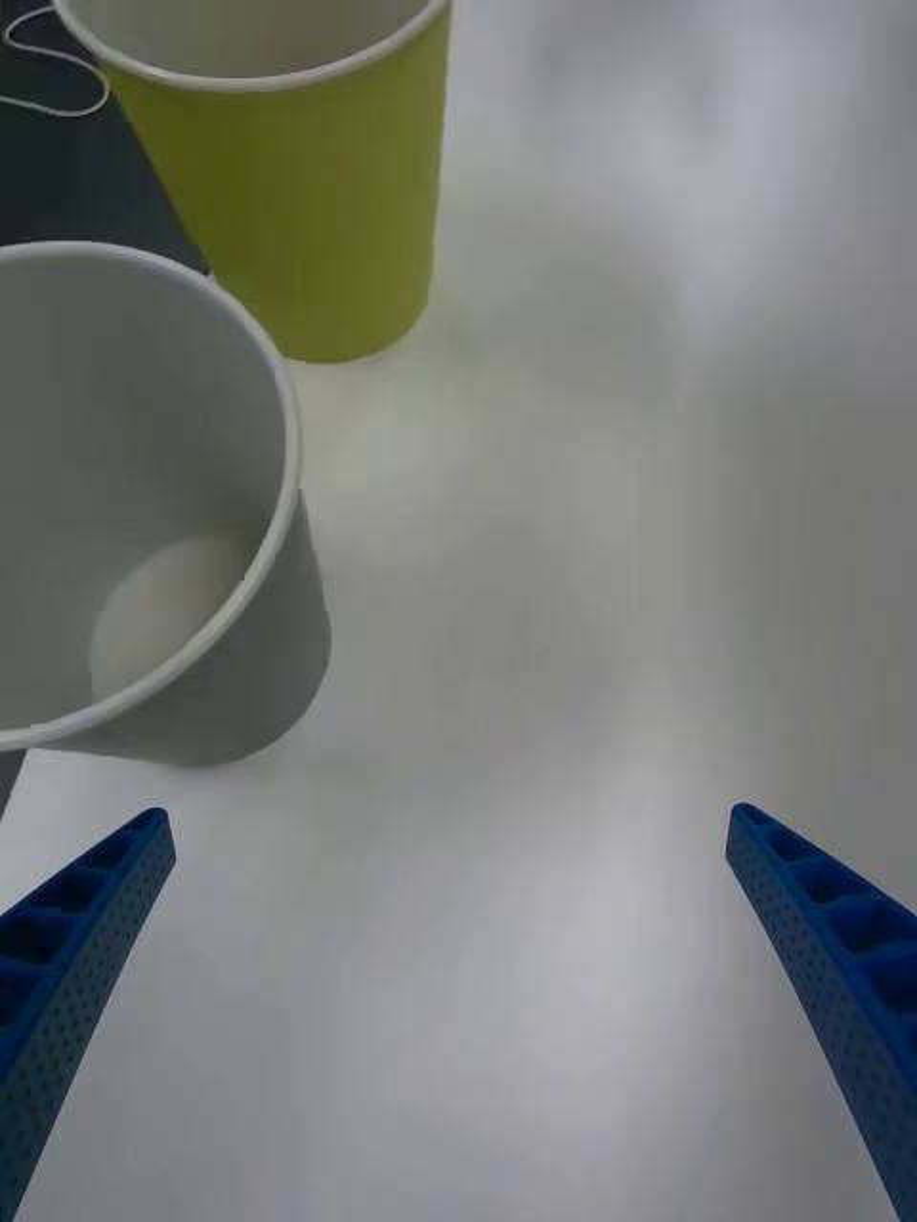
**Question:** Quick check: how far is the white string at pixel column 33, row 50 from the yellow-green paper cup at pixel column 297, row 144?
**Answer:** 210.0 cm

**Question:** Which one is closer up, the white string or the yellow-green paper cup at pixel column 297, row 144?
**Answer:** the yellow-green paper cup

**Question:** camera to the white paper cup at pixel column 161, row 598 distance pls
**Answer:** 50.3 cm

